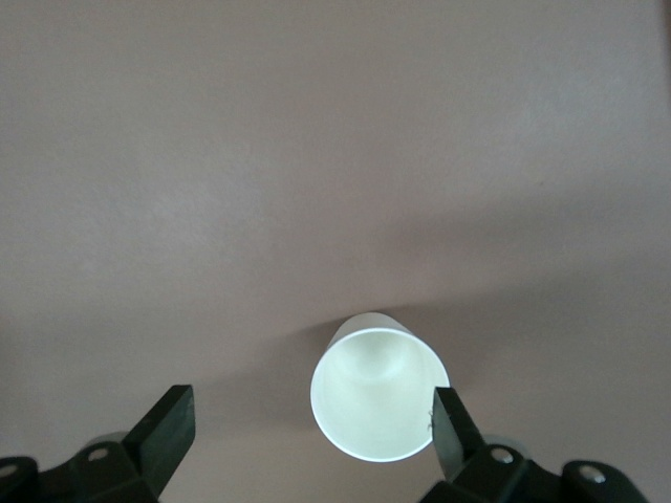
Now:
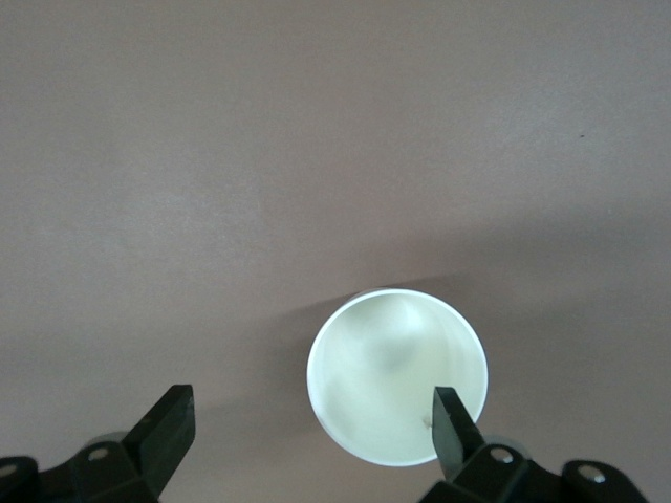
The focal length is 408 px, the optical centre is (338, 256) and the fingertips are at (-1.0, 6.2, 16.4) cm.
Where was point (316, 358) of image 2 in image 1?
[318, 376]
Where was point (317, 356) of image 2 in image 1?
[319, 374]
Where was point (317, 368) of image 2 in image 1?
[319, 385]
